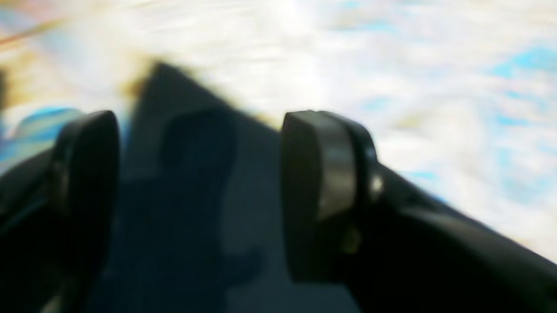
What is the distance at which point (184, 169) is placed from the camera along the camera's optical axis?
15.1cm

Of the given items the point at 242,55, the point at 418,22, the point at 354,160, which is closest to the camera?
the point at 354,160

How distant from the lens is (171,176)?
14.9cm

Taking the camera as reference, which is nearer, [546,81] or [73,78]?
[73,78]

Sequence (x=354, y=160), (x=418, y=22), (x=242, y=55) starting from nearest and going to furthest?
(x=354, y=160) → (x=242, y=55) → (x=418, y=22)

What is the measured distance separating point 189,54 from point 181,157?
39 mm

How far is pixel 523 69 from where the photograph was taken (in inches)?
9.62

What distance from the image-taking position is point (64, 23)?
13.0cm

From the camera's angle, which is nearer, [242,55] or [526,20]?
[242,55]

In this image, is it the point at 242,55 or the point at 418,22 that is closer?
the point at 242,55

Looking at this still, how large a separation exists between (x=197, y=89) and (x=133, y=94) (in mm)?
24

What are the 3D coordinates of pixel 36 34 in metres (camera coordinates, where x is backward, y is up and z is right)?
(-0.127, 0.041, -0.082)

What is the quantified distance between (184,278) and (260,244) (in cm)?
3.4

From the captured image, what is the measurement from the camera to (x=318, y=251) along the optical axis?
87 mm

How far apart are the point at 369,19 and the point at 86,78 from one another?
0.12 m

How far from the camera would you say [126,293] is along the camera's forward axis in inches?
5.66

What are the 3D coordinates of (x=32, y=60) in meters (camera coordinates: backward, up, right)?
(-0.126, 0.033, -0.083)

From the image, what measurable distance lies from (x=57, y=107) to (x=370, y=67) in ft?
0.44

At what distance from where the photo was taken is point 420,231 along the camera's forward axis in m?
0.07

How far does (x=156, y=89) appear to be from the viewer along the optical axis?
145 millimetres

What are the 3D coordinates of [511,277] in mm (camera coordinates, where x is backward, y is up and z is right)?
(-62, -17, 32)

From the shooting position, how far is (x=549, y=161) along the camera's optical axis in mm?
261
